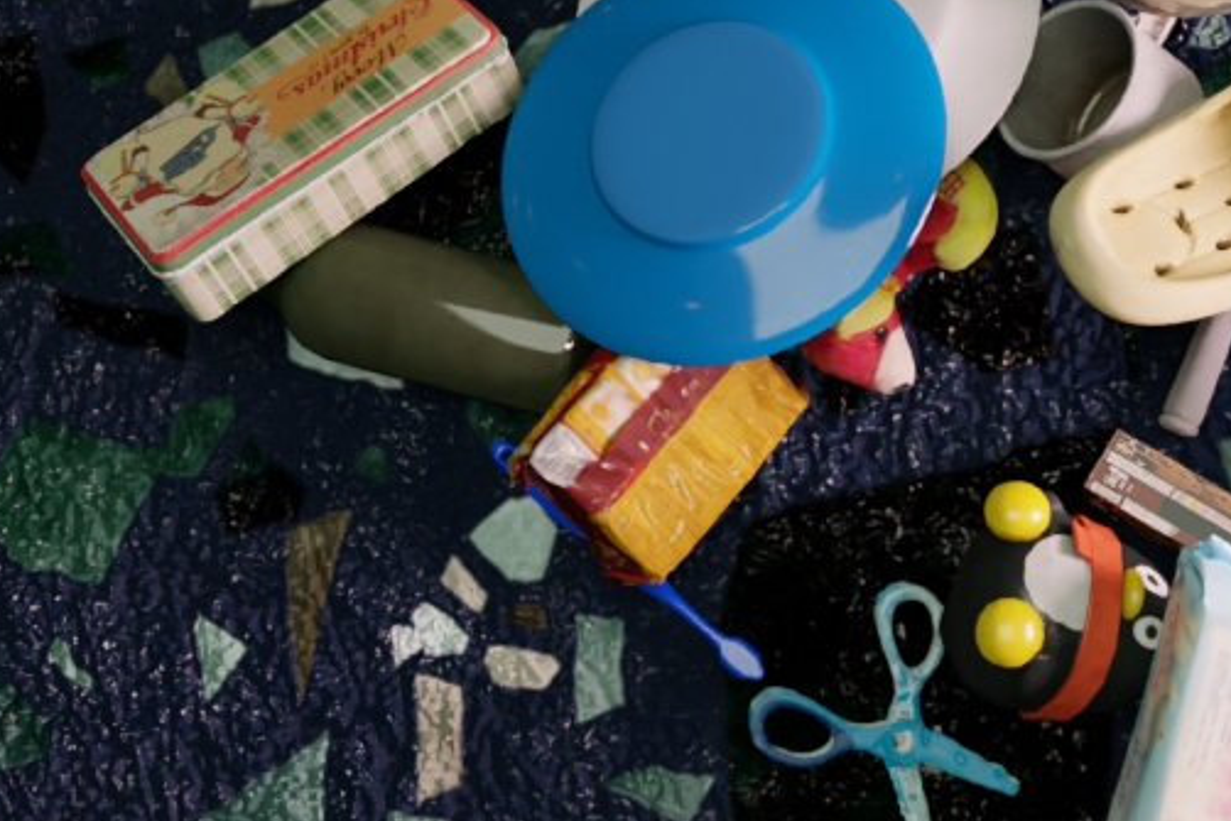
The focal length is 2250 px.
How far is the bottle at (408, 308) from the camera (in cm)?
112.3
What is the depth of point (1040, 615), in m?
0.992
